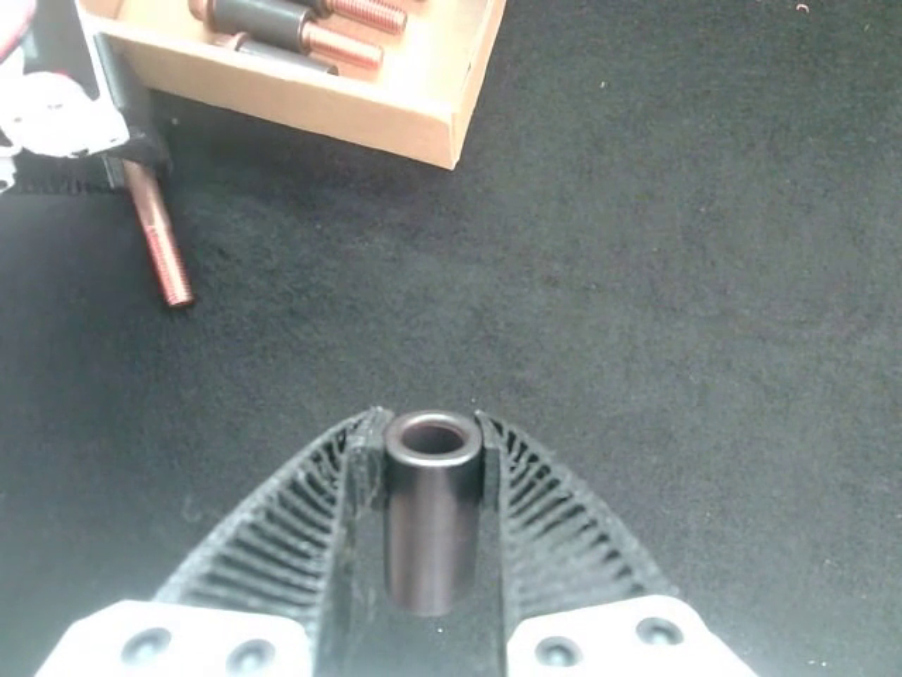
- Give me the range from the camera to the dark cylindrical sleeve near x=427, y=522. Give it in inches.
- Roughly 4.7 inches.
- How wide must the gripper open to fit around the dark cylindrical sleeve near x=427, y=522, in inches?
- About 0.7 inches.
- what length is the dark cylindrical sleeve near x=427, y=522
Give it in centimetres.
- 4.2 centimetres or so.
